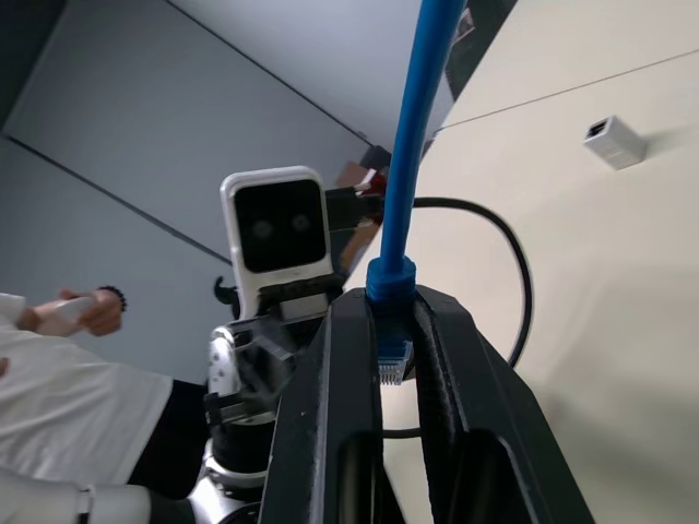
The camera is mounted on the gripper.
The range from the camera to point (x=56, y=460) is 845 mm.
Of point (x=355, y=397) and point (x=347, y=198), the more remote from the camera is point (x=347, y=198).
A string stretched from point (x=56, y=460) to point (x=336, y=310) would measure 1031 mm.
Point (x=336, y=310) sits 82 mm from the camera.
